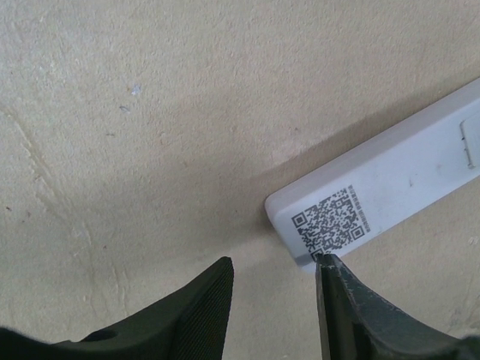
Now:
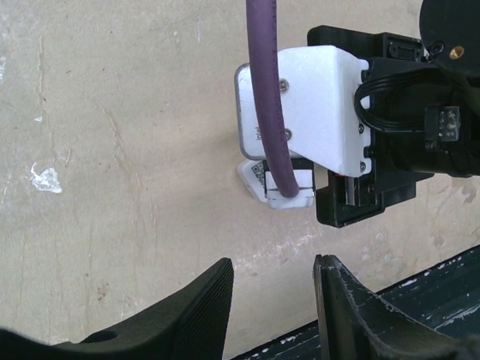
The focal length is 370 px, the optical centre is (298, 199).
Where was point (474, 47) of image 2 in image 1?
moved
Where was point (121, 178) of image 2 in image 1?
[56, 231]
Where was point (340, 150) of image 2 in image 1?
moved
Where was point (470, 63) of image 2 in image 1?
moved
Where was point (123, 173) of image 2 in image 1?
[58, 222]
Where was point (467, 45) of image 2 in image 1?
moved
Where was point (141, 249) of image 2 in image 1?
hidden
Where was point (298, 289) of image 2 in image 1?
out of view
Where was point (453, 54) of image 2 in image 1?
moved
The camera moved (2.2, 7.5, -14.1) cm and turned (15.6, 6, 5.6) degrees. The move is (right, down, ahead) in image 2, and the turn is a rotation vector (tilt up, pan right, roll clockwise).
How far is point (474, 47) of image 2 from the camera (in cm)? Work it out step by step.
Same point in image 1: it moved, so can't triangulate
Depth by eye ≈ 10.6 cm
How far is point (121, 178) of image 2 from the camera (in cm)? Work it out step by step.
Same point in image 1: (56, 231)
Lens distortion: small
Without the rotation = (56, 231) rotated by (-15.6, -6, -5.6) degrees = (-15, 375)
Disparity in y = 375 - 178 = 197 px
Pixels from centre = 375 - 199 = 176 px
Depth = (focal length * move down - pixels from centre * move ahead) / disparity = (370 * 7.5 - 176 * (-14.1)) / 197 = (2775 - (-2481.6)) / 197 = 5256.6 / 197 = 26.7 cm
